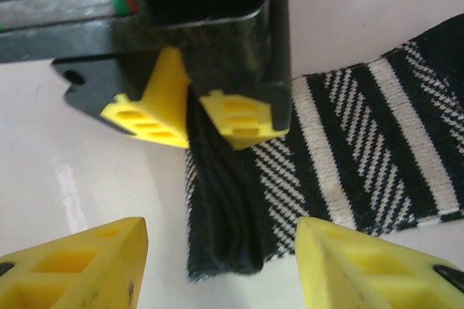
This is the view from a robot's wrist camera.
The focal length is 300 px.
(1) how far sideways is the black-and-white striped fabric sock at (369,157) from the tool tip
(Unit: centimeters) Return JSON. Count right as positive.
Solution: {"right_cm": 7.7}
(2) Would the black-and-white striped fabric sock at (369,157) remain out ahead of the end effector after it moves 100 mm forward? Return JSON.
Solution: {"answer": false}
